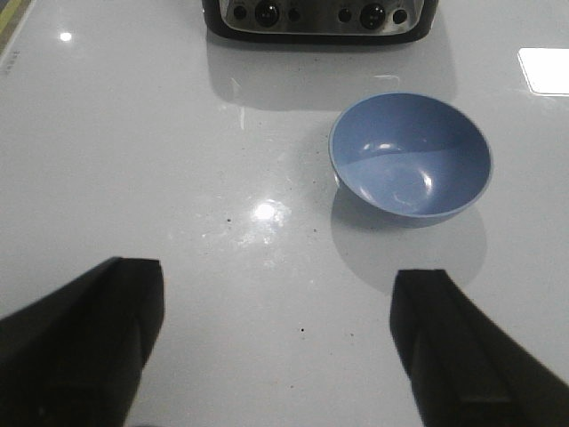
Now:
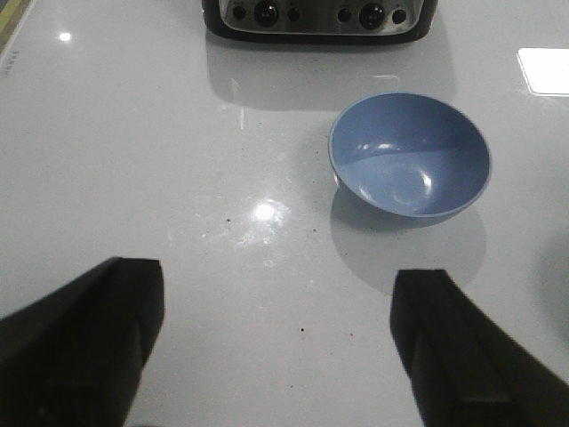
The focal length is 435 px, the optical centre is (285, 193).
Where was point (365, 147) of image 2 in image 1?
[366, 147]
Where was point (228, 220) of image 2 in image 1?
[229, 220]
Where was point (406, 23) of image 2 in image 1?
[407, 23]
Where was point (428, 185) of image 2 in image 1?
[429, 185]
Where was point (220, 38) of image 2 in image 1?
[221, 38]
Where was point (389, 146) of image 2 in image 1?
[390, 146]
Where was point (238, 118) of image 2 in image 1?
[239, 118]
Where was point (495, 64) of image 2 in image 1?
[496, 64]
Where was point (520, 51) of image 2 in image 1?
[521, 51]
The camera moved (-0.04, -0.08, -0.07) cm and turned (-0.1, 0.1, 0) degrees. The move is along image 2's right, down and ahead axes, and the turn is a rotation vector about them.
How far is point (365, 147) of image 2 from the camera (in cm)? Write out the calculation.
Same point in image 1: (366, 147)
Lens distortion: small
Without the rotation = (366, 147) rotated by (0.1, -0.1, 0) degrees = (365, 146)
Parallax in y = 146 - 147 = -1 px, too small to triangulate
Depth by eye ~ 42.3 cm
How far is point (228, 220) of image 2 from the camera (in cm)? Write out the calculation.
Same point in image 1: (229, 220)
Lens distortion: small
Without the rotation = (229, 220) rotated by (0.1, -0.1, 0) degrees = (228, 219)
Parallax in y = 219 - 220 = -1 px, too small to triangulate
Depth by eye ~ 39.3 cm
